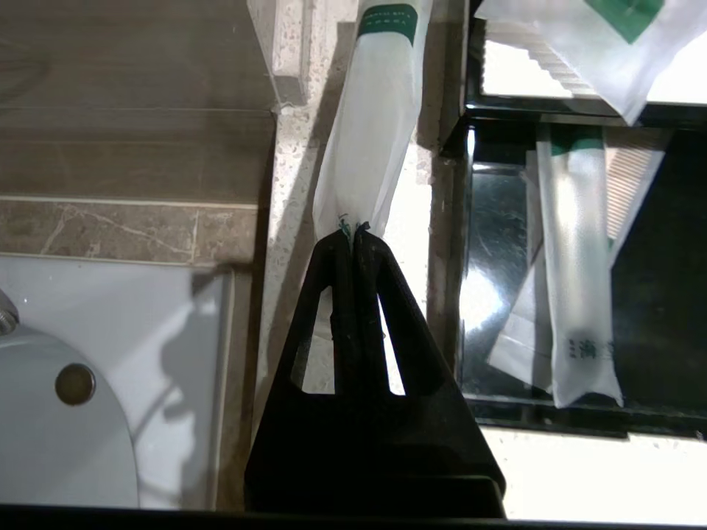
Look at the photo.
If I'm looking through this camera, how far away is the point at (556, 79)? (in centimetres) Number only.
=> 26
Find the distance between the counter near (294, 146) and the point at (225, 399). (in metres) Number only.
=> 0.36
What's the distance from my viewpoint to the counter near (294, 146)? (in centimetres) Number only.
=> 35
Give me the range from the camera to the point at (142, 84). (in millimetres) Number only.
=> 309
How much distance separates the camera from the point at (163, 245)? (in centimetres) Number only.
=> 69
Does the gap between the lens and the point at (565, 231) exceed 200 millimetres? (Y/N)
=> Y.
